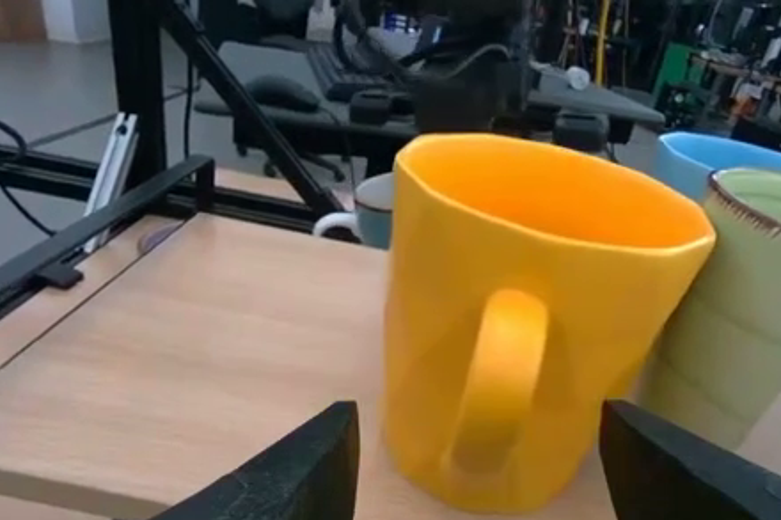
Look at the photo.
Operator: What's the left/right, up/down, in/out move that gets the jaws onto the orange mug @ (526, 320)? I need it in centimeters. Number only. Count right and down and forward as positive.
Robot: (1.0, -1.3, 1.9)
